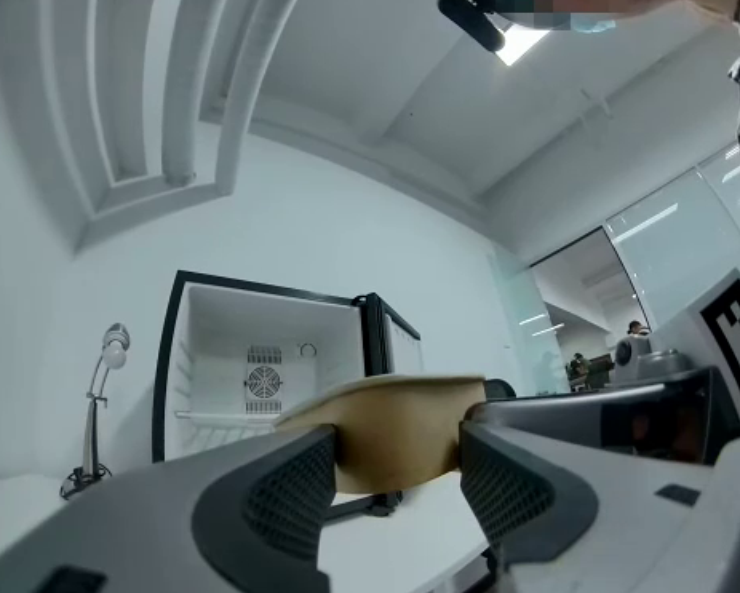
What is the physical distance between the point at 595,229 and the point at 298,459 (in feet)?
8.90

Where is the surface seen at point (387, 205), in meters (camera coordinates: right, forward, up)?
(0.107, 1.502, 0.587)

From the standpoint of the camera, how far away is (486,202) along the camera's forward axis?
268.9 centimetres

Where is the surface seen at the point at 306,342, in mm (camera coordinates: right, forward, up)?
(-189, 692, -135)

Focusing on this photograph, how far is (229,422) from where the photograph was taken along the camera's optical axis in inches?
19.30

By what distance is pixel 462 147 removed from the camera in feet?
6.96

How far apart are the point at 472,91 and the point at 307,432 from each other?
2.50 meters

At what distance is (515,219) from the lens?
2.37 meters

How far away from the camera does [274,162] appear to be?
1170 millimetres

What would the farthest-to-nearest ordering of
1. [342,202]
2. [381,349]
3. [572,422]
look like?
[342,202] > [381,349] > [572,422]

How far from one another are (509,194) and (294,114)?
2339mm

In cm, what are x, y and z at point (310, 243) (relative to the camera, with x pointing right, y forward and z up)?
(-26.3, 105.8, 23.5)

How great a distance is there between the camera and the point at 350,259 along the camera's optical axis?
1137 mm

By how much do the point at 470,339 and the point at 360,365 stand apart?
103.8cm

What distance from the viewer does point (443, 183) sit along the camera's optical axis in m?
2.26

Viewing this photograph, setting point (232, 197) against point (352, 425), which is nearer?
point (352, 425)

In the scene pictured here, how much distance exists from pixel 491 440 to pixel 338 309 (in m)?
0.51

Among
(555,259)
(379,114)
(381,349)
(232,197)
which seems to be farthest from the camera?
(555,259)

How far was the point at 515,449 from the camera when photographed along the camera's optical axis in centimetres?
5.7

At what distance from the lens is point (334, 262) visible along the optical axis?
1077mm

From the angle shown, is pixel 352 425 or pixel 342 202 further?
pixel 342 202

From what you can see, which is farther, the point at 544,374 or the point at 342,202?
the point at 544,374

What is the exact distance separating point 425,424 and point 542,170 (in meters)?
3.05
